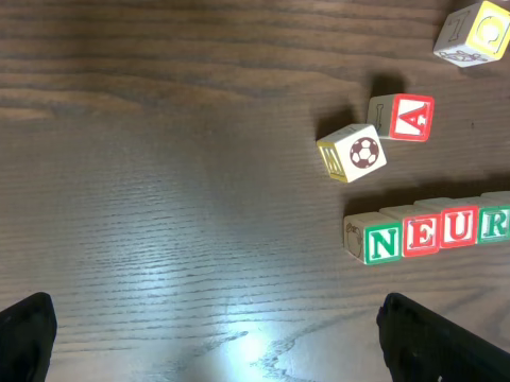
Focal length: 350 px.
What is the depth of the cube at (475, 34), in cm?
22.8
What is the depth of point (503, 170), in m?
0.28
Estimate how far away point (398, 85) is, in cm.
25.8
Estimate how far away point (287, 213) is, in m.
0.26
